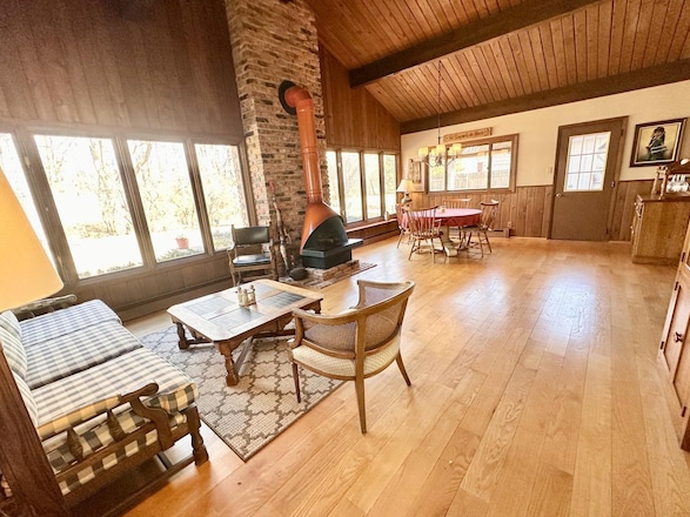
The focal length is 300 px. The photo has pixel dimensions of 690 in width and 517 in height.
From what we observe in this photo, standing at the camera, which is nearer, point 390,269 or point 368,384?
point 368,384

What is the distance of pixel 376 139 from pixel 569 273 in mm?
4637

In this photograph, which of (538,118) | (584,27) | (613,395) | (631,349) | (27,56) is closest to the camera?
(613,395)

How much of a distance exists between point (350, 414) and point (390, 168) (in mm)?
6594

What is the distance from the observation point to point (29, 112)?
9.11ft

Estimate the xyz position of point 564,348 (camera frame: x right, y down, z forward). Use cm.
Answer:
(165, 68, 222)

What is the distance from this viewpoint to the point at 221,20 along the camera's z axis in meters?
4.00

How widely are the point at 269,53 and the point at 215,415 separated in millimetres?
4430

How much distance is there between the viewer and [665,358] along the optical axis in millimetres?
1876

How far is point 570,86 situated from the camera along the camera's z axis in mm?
5275

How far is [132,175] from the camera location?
137 inches

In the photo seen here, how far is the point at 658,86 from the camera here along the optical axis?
467 centimetres

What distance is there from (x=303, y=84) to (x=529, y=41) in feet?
11.3

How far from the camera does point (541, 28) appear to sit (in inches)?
171

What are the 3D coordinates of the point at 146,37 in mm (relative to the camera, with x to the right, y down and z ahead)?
(-2194, -2438, 3419)

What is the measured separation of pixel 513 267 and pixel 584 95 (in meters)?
3.49

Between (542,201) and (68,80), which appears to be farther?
(542,201)

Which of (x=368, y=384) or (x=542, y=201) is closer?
(x=368, y=384)

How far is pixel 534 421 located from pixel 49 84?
467 centimetres

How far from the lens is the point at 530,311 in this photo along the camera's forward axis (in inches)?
112

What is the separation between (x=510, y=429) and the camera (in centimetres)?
155

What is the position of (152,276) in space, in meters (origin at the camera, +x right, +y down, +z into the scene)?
(-2.31, 0.23, 3.62)

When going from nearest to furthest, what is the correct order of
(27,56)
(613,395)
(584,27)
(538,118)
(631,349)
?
1. (613,395)
2. (631,349)
3. (27,56)
4. (584,27)
5. (538,118)
